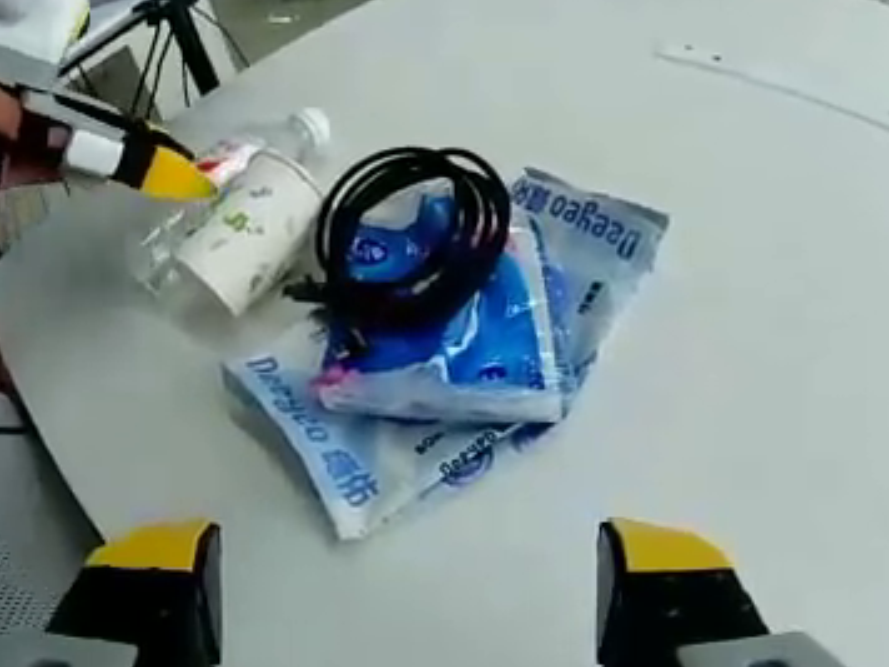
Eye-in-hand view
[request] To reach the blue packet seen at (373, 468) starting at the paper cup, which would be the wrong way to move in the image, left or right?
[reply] left
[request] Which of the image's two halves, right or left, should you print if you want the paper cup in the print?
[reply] left
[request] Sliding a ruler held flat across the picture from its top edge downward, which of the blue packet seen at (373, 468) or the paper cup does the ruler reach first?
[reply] the paper cup
